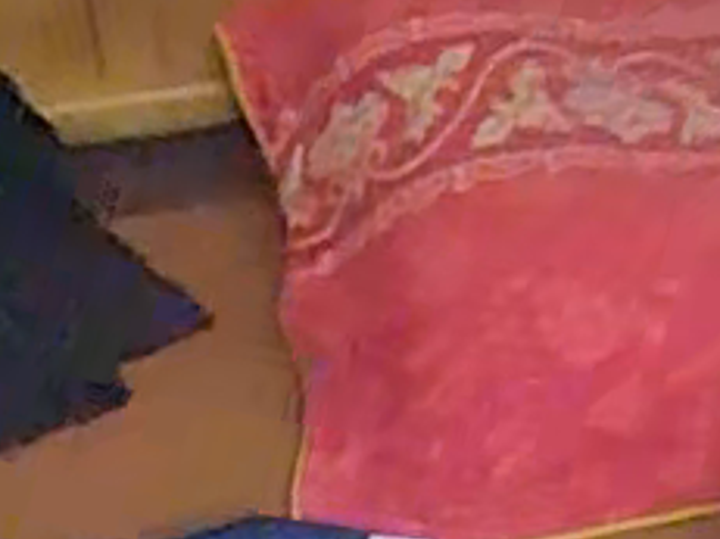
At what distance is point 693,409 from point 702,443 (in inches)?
0.65

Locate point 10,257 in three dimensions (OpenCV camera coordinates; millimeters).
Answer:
(-194, -6, 1024)

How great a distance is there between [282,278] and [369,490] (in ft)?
0.47

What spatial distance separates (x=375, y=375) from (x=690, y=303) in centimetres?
15.5

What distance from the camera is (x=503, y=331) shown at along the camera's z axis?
833 mm

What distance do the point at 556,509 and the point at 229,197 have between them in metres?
0.31

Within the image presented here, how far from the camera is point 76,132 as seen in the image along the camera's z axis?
108.8cm

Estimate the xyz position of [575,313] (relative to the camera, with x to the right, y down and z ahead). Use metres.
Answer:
(0.100, 0.020, 0.826)

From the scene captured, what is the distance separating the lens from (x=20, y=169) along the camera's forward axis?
1.04 meters

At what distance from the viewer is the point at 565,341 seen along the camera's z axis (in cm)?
82.2

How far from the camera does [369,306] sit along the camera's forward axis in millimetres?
874

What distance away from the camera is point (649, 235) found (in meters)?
0.83

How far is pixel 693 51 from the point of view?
969mm

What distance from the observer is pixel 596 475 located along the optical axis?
0.81 meters

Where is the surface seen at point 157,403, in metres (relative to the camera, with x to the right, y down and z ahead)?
(-0.100, 0.067, 0.893)

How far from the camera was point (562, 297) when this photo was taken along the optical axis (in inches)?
32.75

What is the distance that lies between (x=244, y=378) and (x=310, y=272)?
6.7 centimetres

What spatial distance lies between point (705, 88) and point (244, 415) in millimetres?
301
